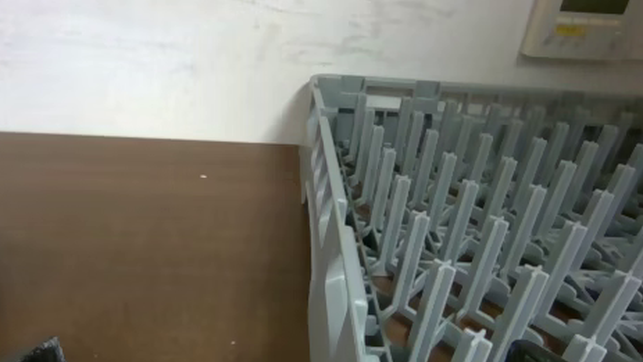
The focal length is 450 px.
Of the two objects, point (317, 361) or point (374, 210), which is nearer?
point (317, 361)

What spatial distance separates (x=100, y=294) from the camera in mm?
332

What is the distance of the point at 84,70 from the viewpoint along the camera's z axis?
547 millimetres

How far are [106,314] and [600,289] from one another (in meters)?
0.396

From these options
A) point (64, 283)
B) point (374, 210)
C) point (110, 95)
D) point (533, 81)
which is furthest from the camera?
point (533, 81)

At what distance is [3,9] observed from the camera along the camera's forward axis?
50.4 cm

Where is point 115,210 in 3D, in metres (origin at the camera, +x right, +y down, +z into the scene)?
(-0.208, 0.029, 0.437)

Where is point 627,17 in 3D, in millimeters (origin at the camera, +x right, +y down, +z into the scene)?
(377, -203, 601)

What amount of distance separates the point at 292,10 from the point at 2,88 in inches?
15.15

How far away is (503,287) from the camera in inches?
14.60

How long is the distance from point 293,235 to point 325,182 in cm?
12.0

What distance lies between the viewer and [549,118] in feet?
1.980

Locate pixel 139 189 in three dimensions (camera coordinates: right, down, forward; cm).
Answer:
(-20.0, 0.9, 47.8)

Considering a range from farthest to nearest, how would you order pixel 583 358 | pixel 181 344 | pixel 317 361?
pixel 181 344
pixel 317 361
pixel 583 358

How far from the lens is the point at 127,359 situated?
28.4 centimetres

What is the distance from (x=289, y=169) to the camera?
1.836ft

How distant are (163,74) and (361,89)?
25.5cm

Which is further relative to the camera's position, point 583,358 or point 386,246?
point 386,246

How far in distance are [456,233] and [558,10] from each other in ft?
1.172

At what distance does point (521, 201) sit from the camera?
49.6cm

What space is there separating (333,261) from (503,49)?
0.465 metres

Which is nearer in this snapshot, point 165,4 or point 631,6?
point 165,4

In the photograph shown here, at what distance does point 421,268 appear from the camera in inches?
15.55
